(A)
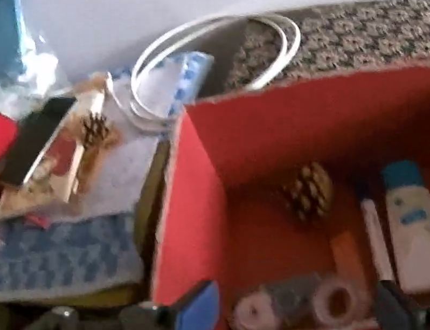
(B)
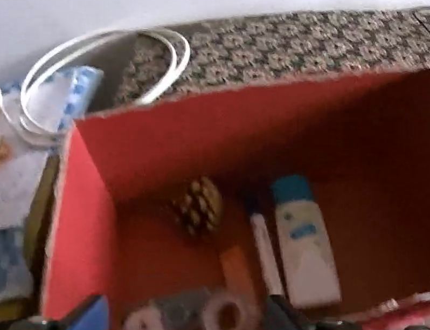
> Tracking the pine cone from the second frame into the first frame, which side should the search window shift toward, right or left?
right
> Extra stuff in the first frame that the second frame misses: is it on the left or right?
left
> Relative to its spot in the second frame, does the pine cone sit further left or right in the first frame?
right
